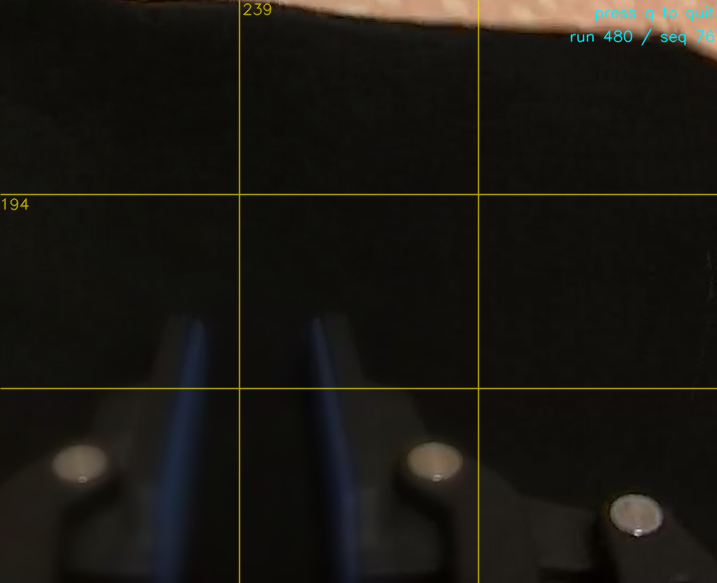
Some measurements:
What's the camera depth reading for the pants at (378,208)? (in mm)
141 millimetres
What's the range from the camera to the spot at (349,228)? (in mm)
138 millimetres
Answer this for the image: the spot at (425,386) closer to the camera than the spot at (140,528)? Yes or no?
no
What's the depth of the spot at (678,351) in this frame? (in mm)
131 millimetres
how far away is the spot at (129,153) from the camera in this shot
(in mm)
140 millimetres
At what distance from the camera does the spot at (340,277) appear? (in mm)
133 millimetres
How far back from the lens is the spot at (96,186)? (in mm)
135 millimetres
